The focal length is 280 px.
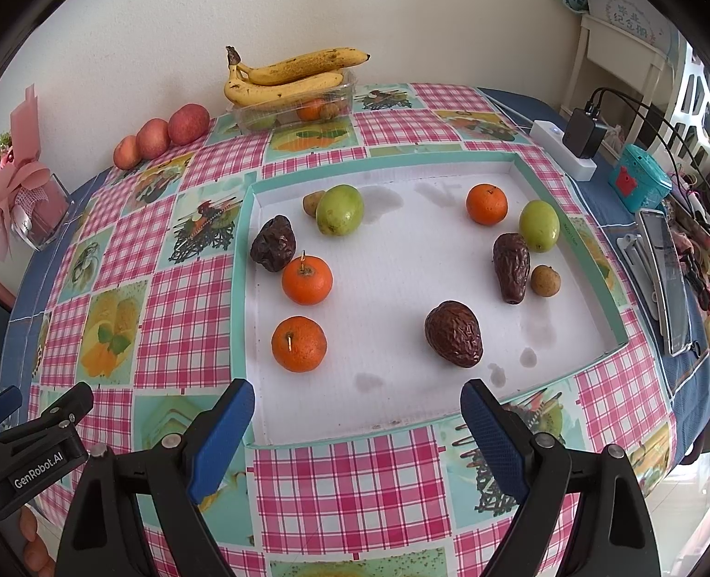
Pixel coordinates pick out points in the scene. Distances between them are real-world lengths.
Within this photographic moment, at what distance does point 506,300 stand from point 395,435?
12.6cm

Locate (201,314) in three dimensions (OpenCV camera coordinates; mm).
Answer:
(-131, 21, 216)

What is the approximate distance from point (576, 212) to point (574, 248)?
9.2 centimetres

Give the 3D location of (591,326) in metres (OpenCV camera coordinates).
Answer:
(0.204, 0.029, 0.180)

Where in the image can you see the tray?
(620,329)

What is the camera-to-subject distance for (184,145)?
396 mm

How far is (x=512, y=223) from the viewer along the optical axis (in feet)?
0.781

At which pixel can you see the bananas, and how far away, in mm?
[287,78], 324 mm

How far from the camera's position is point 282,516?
134 mm

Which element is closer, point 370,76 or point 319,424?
point 319,424

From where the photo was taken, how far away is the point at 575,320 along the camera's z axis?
18.5 centimetres

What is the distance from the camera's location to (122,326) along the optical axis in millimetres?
217

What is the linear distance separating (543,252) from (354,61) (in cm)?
35.8

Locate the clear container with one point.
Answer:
(291, 109)

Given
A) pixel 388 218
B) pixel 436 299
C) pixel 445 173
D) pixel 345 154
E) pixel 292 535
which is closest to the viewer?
pixel 292 535

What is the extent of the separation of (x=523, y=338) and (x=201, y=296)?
26.7 cm

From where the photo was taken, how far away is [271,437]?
0.164 m

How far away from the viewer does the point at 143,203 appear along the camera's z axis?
12.26 inches

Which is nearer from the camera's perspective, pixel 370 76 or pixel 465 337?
pixel 465 337

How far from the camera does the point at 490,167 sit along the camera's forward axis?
26.9 cm
